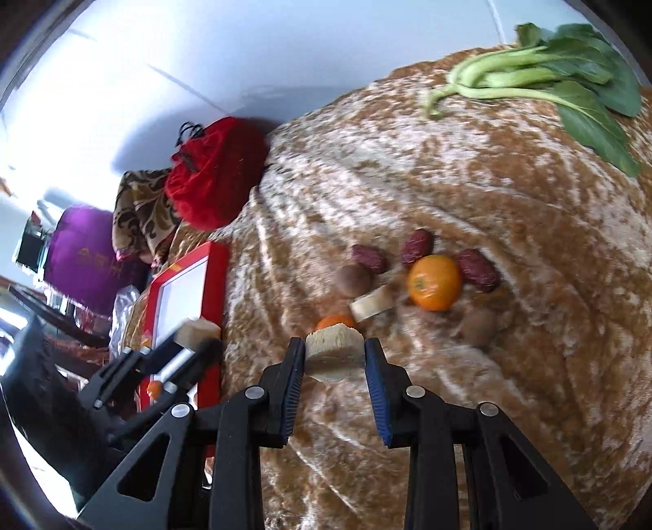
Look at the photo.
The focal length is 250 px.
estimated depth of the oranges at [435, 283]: 13.2 centimetres
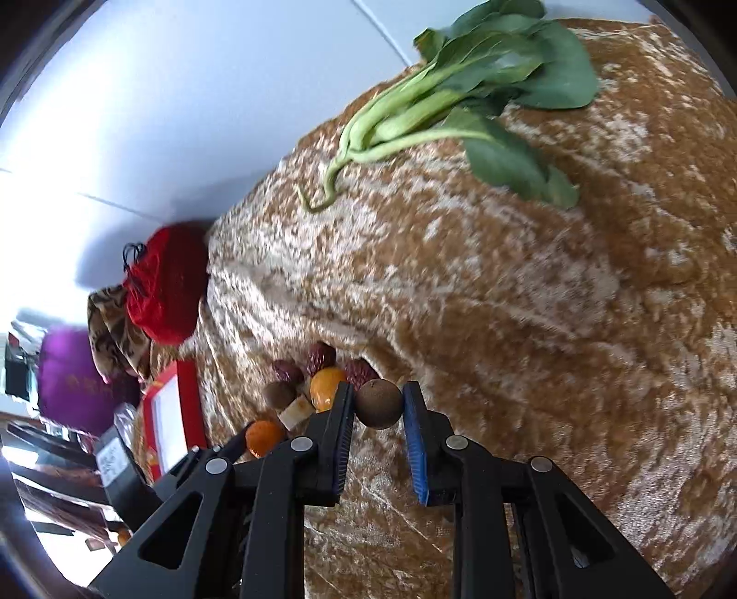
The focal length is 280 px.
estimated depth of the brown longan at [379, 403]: 11.0 centimetres
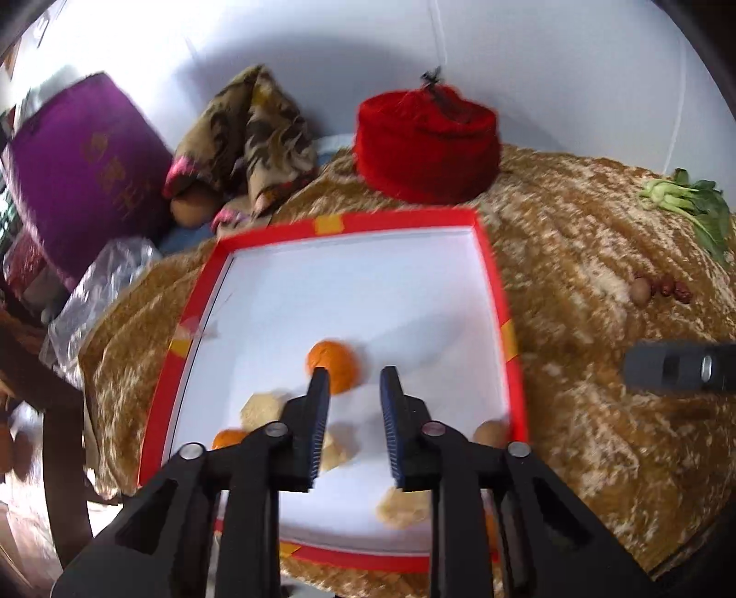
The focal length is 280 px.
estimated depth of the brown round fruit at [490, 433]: 13.3 centimetres
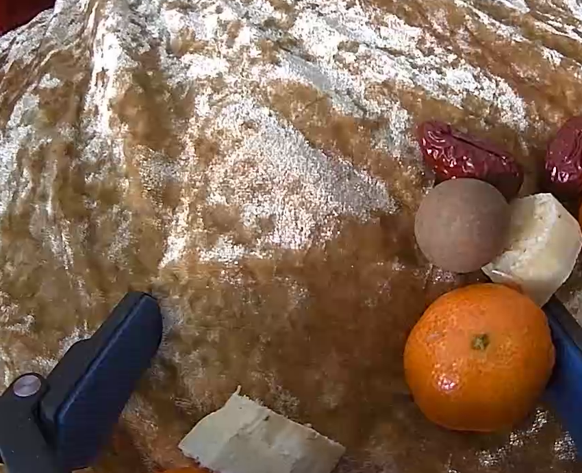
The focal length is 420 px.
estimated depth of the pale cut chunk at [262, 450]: 7.6 centimetres
